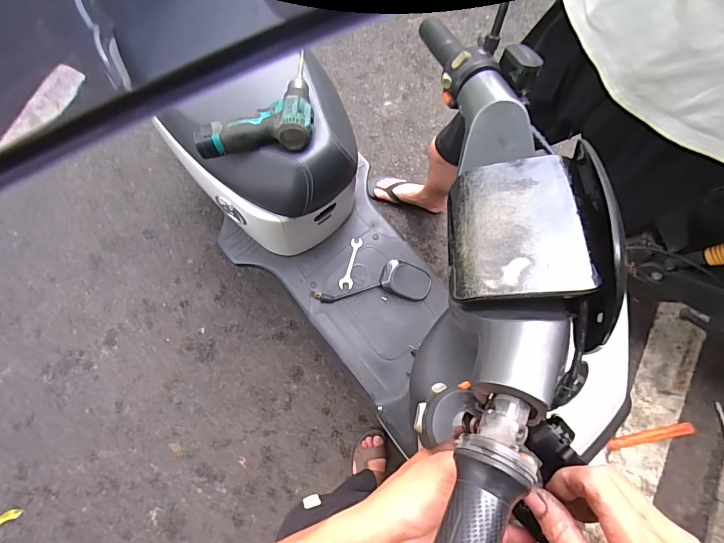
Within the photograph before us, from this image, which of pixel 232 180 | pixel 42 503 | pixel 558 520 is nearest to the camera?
pixel 558 520

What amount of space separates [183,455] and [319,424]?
1.320 ft

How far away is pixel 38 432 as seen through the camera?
1.192 m

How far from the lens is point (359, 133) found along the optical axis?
1.521m

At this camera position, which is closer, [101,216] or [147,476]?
[147,476]

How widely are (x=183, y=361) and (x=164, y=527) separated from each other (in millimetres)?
455

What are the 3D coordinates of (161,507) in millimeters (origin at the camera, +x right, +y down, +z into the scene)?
(-568, 664, 1143)

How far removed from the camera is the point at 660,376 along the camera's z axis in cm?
127.9

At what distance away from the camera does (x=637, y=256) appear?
116.5 cm

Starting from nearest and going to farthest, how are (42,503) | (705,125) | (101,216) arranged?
(705,125) → (42,503) → (101,216)

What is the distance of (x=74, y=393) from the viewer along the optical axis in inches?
48.02

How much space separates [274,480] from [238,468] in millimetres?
113

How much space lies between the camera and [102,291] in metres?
1.314

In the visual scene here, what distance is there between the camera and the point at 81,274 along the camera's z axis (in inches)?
52.16

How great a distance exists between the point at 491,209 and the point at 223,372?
1.095m

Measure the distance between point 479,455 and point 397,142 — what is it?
1404 millimetres

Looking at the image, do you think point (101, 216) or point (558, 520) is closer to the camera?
point (558, 520)

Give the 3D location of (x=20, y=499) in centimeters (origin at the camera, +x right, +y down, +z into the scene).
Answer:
(-95.9, 64.0, 112.4)

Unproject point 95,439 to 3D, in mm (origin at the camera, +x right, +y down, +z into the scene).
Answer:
(-784, 493, 1182)

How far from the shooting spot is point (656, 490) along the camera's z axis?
3.935 ft

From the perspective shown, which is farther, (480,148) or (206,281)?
(206,281)

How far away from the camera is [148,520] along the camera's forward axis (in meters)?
1.129

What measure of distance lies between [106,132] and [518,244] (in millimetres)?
1592
